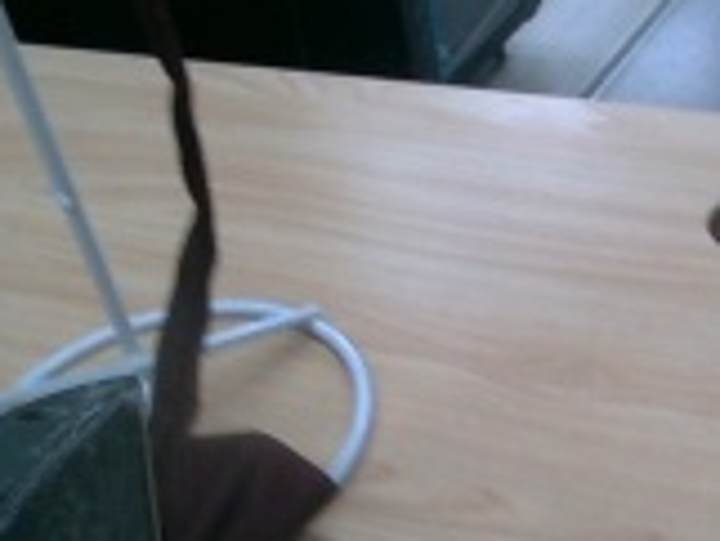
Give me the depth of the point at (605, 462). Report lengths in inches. 11.0 in
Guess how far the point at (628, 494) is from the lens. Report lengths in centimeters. 26.9 cm
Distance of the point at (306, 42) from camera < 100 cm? no
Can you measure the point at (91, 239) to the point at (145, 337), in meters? 0.084 m
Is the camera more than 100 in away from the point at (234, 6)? no
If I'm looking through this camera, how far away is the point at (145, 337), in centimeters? 37.5 cm
